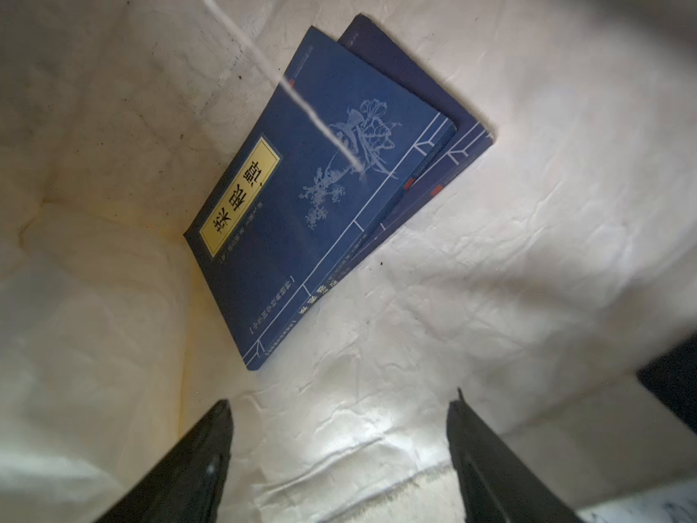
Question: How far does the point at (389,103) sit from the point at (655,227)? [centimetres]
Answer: Taking depth into account, the point at (655,227) and the point at (389,103) are 12.6 centimetres apart.

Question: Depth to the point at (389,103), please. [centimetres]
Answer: The point at (389,103) has a depth from the camera of 16.0 centimetres.

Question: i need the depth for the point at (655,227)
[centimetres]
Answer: The camera sees the point at (655,227) at a depth of 11.6 centimetres.

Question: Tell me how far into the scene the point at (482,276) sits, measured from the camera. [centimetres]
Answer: The point at (482,276) has a depth from the camera of 15.2 centimetres.

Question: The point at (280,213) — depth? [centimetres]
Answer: From where the picture was taken, the point at (280,213) is about 19.7 centimetres away.

